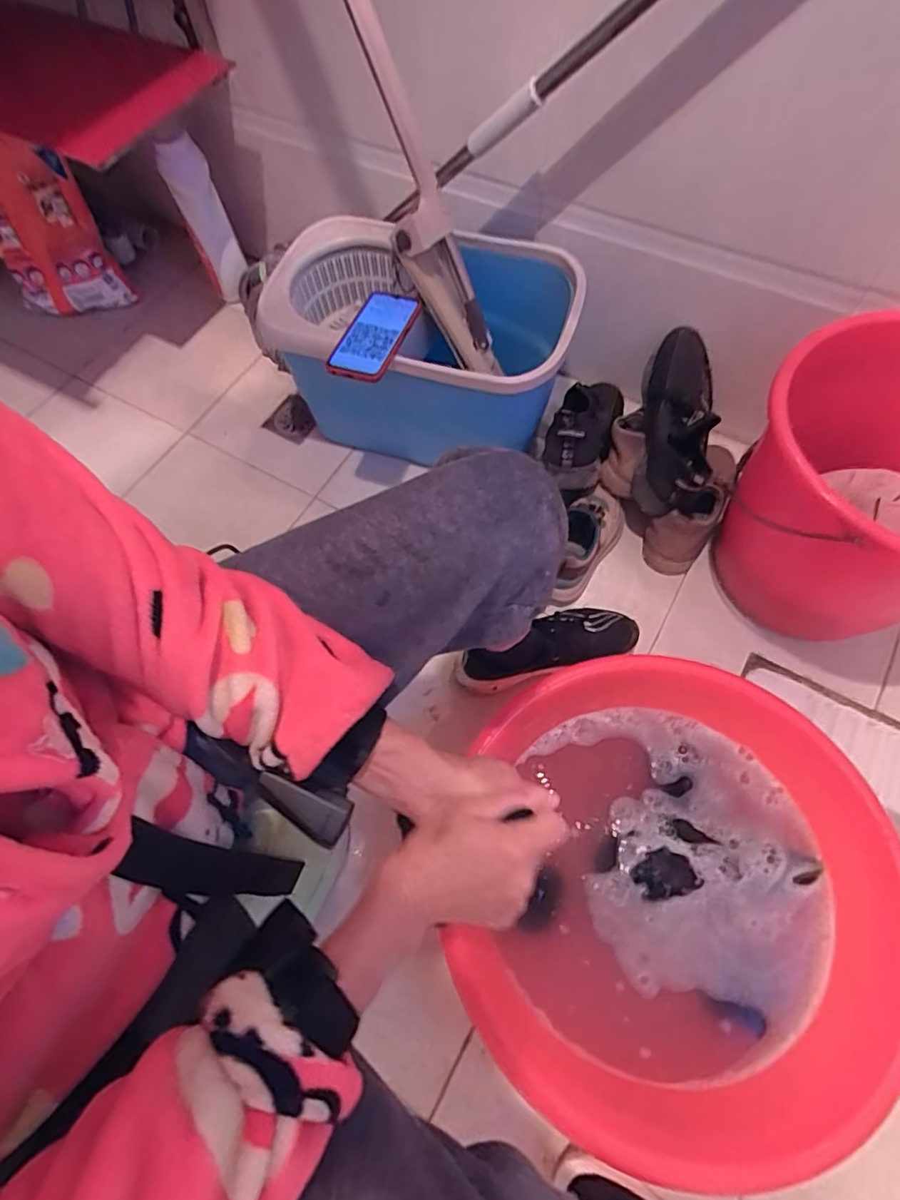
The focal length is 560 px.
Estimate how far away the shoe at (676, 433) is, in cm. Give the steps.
Edges: (677, 326), (666, 514)
Physical size across the line of sight ≈ 28.2 cm
Size in pixels = sqrt((677 - 666)^2 + (514 - 326)^2) = 188 px
Distance = focal length * physical size / size in pixels = 560 * 28.2 / 188 = 84.0 cm
